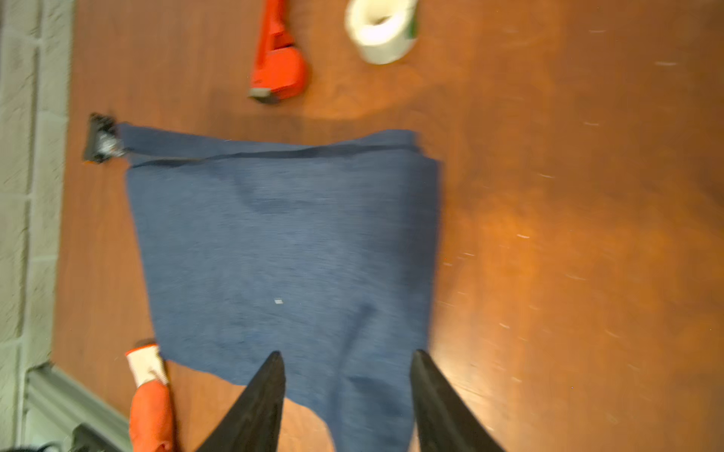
[request] camera to the spot at (289, 60) distance pls
[reply] 244 mm
[request] Let me check the distance from the spot at (475, 385) to the spot at (83, 355).
[reply] 598 mm
[request] What's the distance from my viewpoint to the spot at (461, 20)?
[reply] 203 mm
[request] Which is nearer to us in this shot, the spot at (83, 355) or the spot at (538, 301)?
[reply] the spot at (538, 301)
[request] Camera-to-spot at (617, 330) range?
[reply] 163 mm
[request] What distance is the spot at (640, 292) from the camera at?
[reply] 159 mm
